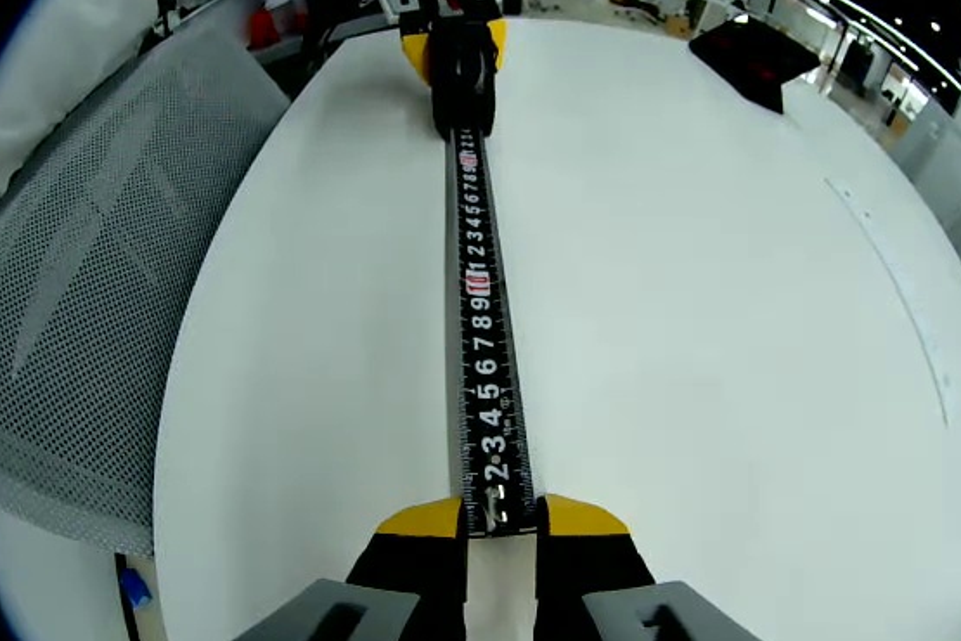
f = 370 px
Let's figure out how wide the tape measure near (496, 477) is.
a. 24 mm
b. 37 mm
a
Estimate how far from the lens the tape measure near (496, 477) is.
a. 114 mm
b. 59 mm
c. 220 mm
a
